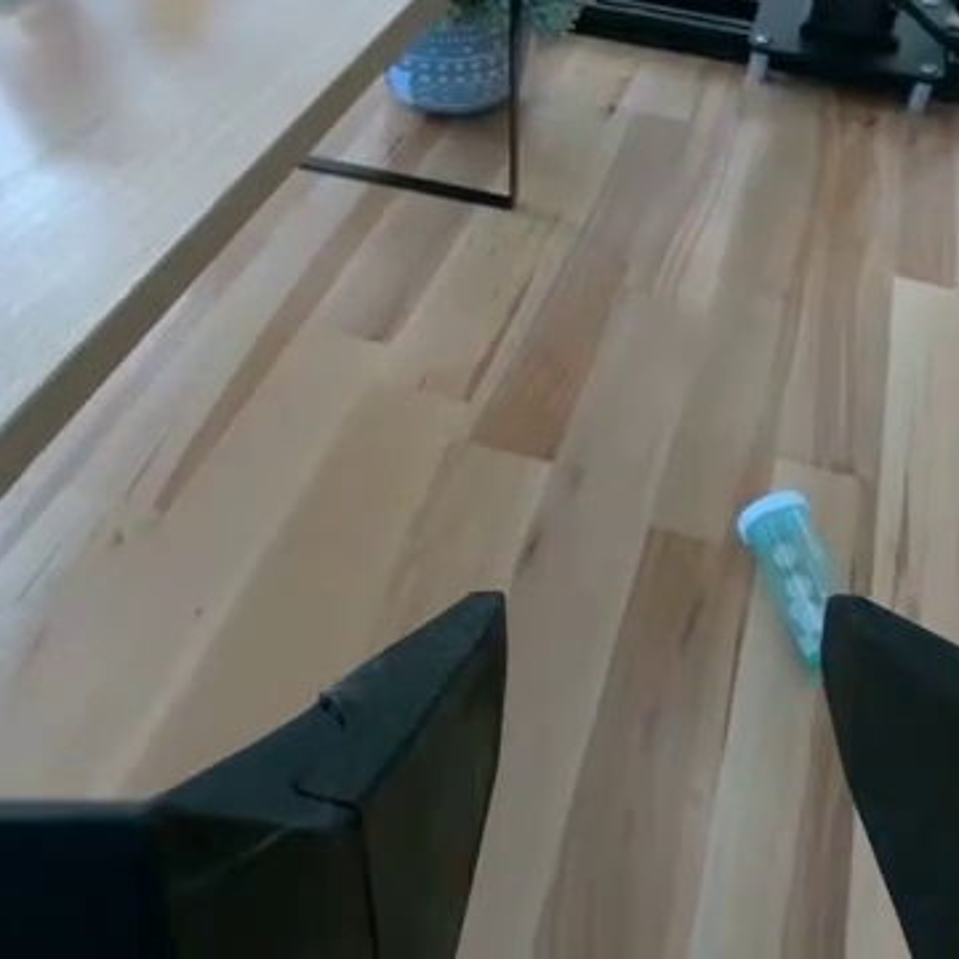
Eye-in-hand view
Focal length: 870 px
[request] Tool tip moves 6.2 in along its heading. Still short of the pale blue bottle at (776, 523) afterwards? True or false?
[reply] True.
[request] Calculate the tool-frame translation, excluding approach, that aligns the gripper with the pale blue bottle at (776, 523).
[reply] 2.1 in right; 2.6 in down.
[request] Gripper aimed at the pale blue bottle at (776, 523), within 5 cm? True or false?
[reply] False.
